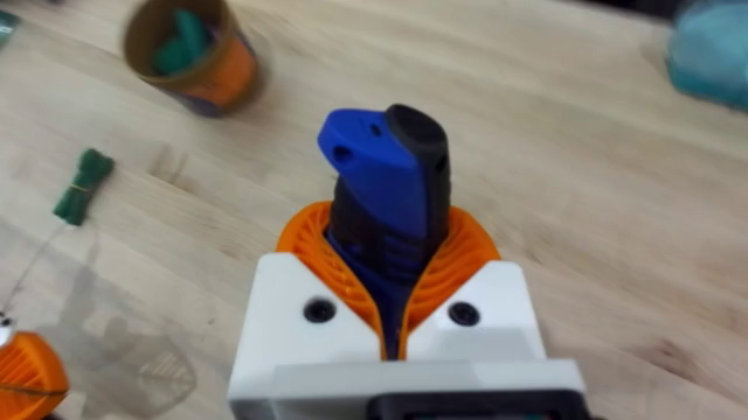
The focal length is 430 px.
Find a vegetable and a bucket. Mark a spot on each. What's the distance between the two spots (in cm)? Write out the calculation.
Vegetable: at (81, 186), depth ≈ 57.9 cm
Bucket: at (192, 53), depth ≈ 54.7 cm
Gap across the image ≈ 23.7 cm
Depth gap = 57.9 - 54.7 = 3.2 cm
Distance = √(gap across the image² + depth gap²) = √(23.7² + 3.2²) = 23.9 cm
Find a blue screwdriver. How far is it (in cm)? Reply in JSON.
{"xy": [380, 163], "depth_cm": 15.3}
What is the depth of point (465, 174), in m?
0.51
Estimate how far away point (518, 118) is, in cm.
52.5
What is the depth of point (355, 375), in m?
0.11
